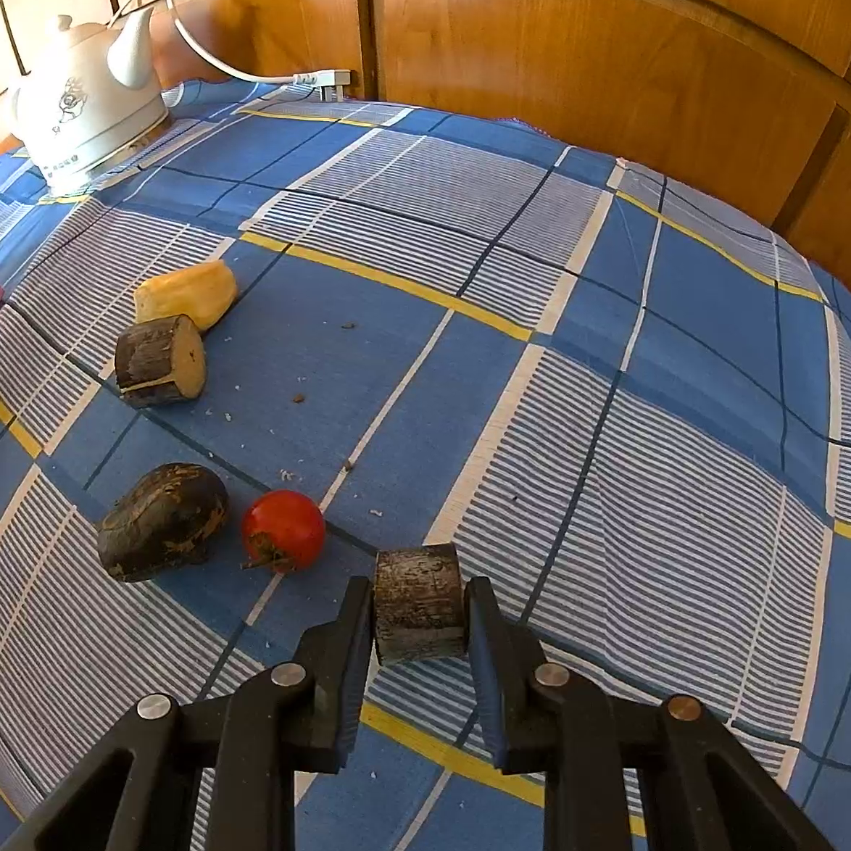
Q1. Please compute the straight-line distance between the dark brown fruit at (164, 520) and the dark brown cut chunk at (421, 603). I need it in m. A rough figure will do. Reply in plain English.
A1. Estimated: 0.07 m.

Q2. Could you tell me how far apart the blue plaid tablecloth at (646, 400) and the red tomato-like fruit at (283, 528) really are (m)? A rough figure will do. Reply in plain English.
A2. I'd say 0.15 m.

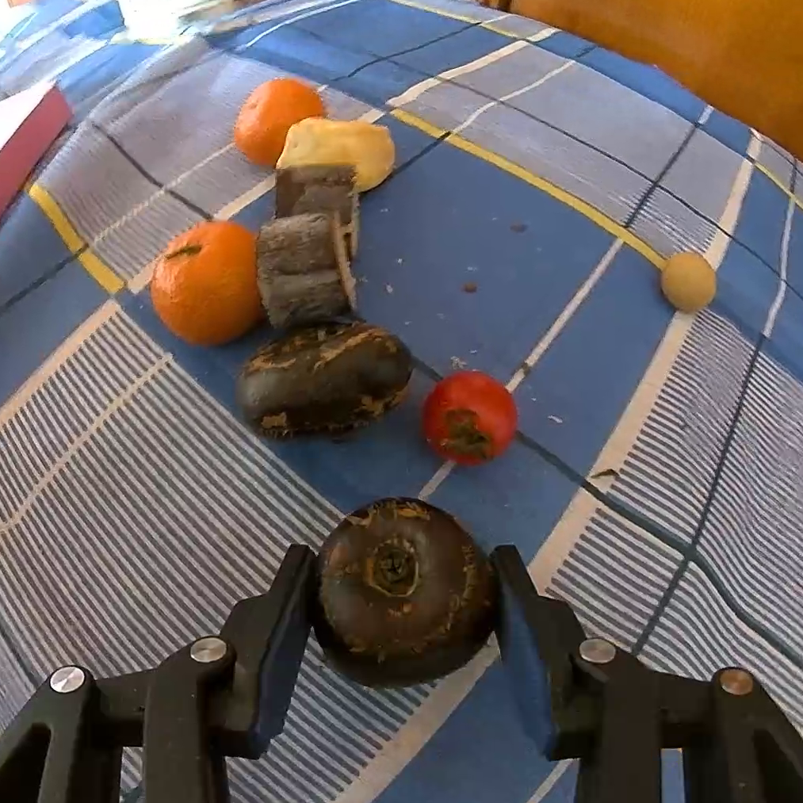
Q3. Please compute the straight-line distance between the red tomato at (469, 417) and the dark oblong fruit at (325, 379). I need it in m. A rough figure will do. Reply in plain English.
A3. Estimated: 0.04 m.

Q4. Could you tell me how far apart the dark round fruit at (408, 591) and the pale round fruit at (687, 280) really are (m)? A rough figure will do. Reply in plain English.
A4. I'd say 0.16 m.

